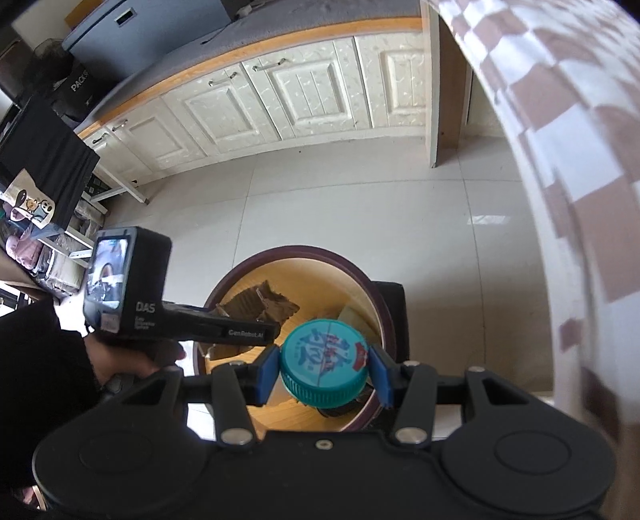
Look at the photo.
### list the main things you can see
Gripper, teal lid, round bin, handheld device with screen, cabinets, checkered cloth, tiled floor

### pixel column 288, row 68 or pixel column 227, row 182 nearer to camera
pixel column 288, row 68

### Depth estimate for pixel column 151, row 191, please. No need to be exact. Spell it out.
one hundred twenty-six centimetres

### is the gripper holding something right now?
Yes, it has something round between its jaws.

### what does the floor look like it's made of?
It looks like glossy ceramic tile.

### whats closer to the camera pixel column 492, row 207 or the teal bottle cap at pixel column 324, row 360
the teal bottle cap at pixel column 324, row 360

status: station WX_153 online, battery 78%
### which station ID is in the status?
WX_153

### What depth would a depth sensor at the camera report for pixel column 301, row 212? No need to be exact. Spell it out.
ninety-eight centimetres

